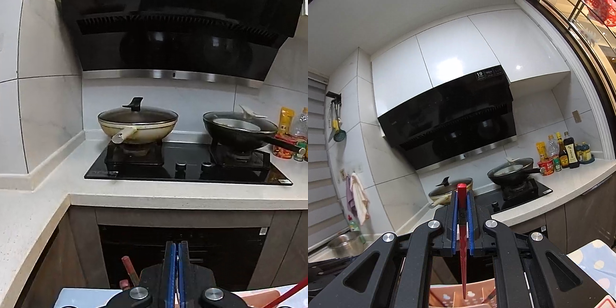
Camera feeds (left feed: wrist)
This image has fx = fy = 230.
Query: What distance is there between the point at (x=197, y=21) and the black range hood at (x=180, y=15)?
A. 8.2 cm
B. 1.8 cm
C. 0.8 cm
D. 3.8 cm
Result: A.
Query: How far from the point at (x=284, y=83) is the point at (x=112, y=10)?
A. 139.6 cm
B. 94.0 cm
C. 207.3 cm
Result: B.
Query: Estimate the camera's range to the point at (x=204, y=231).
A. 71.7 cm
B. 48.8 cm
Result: A.
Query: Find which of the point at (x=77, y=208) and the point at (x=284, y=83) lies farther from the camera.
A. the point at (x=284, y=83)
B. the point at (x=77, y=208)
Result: A.
